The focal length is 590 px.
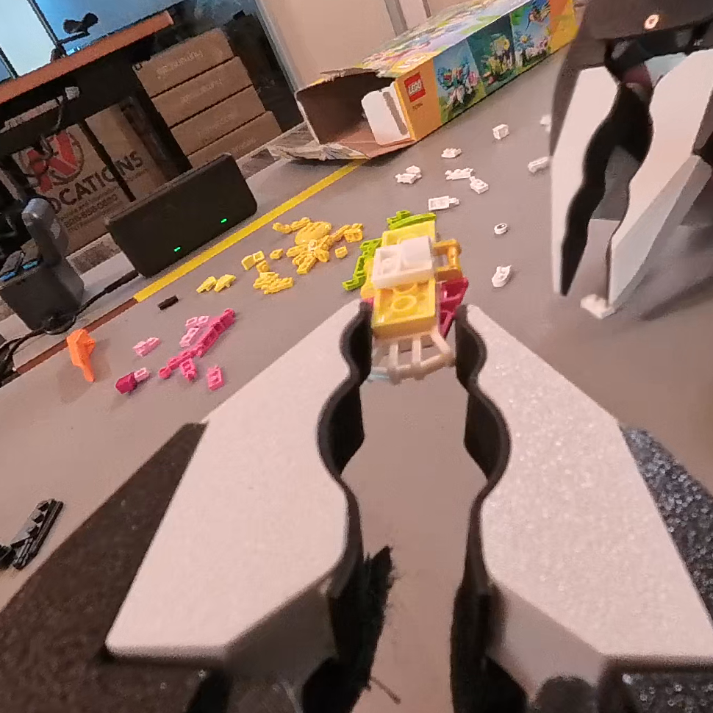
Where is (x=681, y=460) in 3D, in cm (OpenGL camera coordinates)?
(10.8, -3.4, -18.5)

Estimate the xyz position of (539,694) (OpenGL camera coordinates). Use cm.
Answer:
(1.9, -3.4, -5.7)

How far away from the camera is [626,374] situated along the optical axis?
22.5cm

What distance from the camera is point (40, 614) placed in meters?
0.069

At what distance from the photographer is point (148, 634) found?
6.6 cm

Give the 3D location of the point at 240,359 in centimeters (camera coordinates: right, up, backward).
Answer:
(-6.6, -0.2, -36.4)

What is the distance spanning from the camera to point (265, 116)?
410.9 cm

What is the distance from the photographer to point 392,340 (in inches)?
5.54

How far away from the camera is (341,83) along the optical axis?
2.165ft

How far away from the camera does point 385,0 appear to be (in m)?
4.298

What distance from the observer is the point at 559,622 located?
63mm

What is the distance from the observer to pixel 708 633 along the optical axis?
0.061m
